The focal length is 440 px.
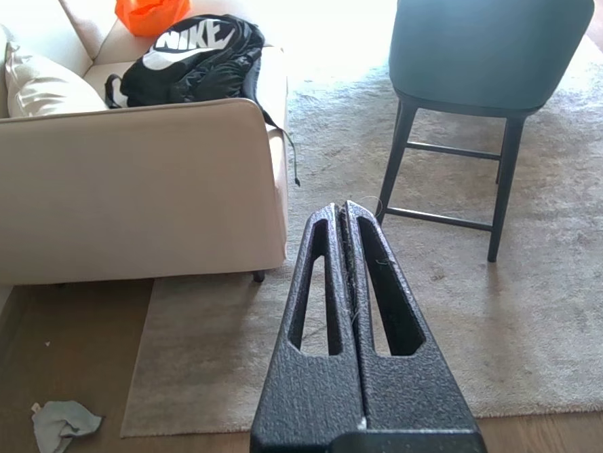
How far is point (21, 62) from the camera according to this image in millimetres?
1115

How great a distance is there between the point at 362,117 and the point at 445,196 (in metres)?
0.55

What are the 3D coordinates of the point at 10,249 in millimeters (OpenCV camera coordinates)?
(-750, 60, 1126)

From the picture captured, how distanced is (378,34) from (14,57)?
1.77 metres

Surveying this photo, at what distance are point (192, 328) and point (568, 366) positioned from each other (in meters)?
1.03

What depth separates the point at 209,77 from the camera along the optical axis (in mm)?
1222

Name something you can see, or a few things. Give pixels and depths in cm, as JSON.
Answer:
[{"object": "cloth", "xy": [63, 424], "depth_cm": 108.5}, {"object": "floor", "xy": [53, 343], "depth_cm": 128.3}]

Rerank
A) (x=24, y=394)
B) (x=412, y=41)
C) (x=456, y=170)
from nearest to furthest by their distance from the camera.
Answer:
(x=412, y=41) → (x=24, y=394) → (x=456, y=170)

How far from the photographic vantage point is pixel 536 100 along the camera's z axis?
0.97 meters

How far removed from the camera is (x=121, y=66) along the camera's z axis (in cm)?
147.1

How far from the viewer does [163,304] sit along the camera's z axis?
133.6 centimetres

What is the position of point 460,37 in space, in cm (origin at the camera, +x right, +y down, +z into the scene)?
(33.1, -39.3, 91.3)

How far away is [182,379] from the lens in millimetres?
1176

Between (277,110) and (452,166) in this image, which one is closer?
(277,110)

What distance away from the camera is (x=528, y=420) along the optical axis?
3.463 ft

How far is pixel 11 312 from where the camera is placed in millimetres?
1317

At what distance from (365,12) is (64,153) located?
2136 mm

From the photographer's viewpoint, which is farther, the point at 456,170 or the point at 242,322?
the point at 456,170
